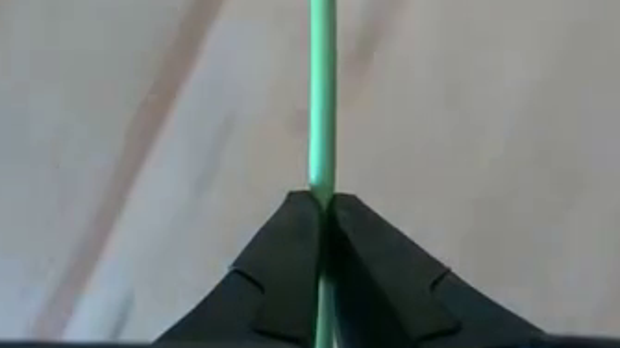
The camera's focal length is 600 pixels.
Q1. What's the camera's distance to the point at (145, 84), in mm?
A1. 143mm

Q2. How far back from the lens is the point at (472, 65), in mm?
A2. 160mm

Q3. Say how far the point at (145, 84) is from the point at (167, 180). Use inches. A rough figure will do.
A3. 1in

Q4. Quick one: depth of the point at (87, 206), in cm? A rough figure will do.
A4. 14cm

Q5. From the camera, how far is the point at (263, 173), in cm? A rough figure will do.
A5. 15cm

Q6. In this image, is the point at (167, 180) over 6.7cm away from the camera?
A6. yep

